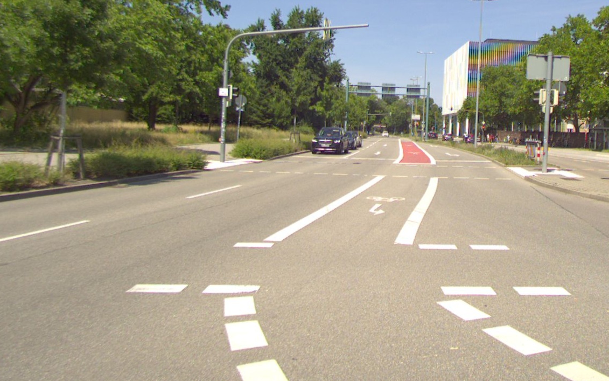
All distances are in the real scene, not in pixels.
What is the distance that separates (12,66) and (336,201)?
15225 millimetres

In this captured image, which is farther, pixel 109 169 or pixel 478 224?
pixel 109 169

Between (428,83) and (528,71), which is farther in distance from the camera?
(428,83)

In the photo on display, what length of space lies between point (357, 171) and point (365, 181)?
369 centimetres

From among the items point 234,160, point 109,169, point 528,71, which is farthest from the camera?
point 234,160

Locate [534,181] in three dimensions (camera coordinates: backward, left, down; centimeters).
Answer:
(-1583, -714, -22)

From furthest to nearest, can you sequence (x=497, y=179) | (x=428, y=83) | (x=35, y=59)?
(x=428, y=83), (x=497, y=179), (x=35, y=59)

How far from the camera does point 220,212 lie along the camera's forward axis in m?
10.0

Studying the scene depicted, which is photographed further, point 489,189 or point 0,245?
point 489,189

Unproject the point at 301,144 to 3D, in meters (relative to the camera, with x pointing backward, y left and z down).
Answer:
(-34.97, 0.09, -2.89)

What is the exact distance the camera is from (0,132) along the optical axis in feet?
81.4

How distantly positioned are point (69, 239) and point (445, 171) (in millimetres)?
14970

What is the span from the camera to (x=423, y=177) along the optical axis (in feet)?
56.6

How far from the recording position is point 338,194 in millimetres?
12749

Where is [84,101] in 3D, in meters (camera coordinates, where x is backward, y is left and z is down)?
(-21.62, 8.32, -3.32)

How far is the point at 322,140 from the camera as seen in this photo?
106 feet

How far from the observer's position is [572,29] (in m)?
69.2

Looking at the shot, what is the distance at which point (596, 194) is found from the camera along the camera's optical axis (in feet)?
39.5

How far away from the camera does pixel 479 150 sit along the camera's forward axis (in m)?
34.7

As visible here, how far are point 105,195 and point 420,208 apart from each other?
6.87m

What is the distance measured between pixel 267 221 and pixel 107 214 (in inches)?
112

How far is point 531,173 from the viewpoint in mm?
18760

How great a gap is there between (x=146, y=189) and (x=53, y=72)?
3526mm
